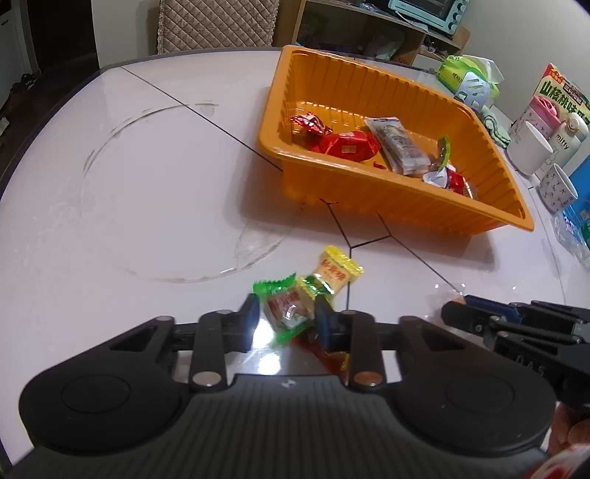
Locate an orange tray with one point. (368, 198)
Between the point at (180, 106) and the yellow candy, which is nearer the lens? the yellow candy
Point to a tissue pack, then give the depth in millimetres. (452, 70), 496 mm
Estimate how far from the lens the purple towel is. no purple towel in view
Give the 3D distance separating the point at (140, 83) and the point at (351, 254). around 348 mm
